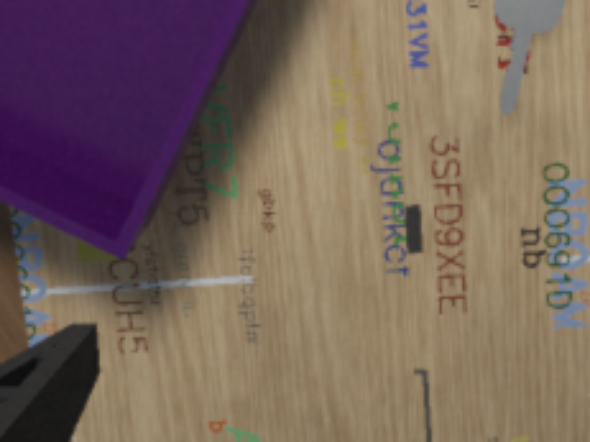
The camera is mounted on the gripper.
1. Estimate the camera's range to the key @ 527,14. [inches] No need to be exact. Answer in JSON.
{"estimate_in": 15}
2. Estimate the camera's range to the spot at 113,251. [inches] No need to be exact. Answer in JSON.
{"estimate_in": 14}
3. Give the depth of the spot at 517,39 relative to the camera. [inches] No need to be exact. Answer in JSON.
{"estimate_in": 15}
